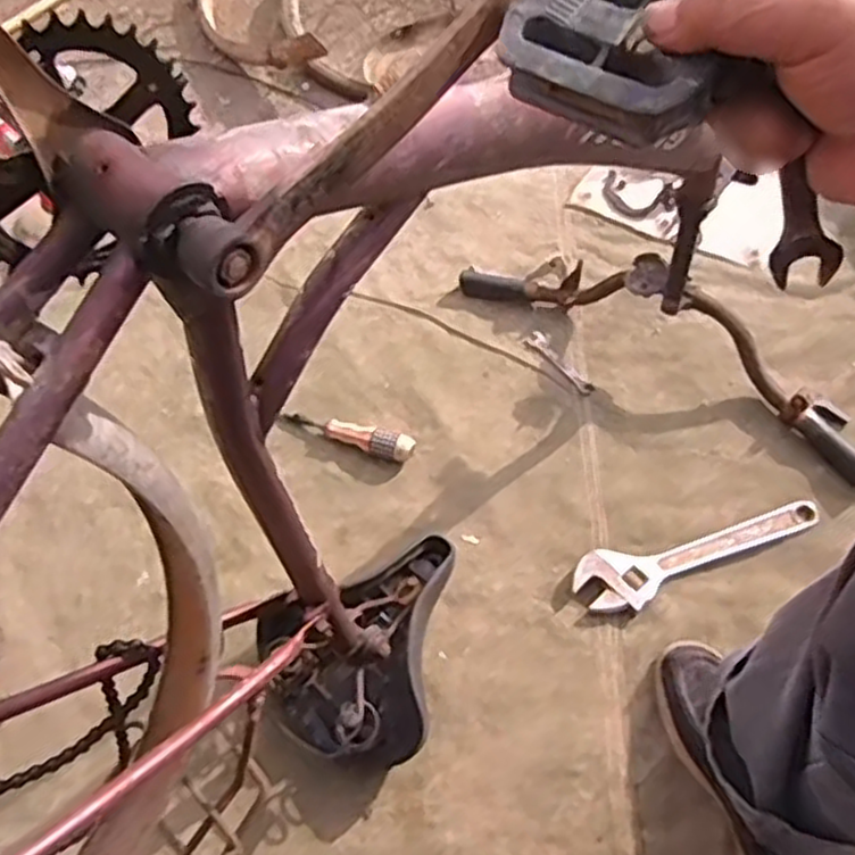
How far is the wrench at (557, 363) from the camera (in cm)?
109.6
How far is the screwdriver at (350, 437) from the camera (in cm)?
102.8
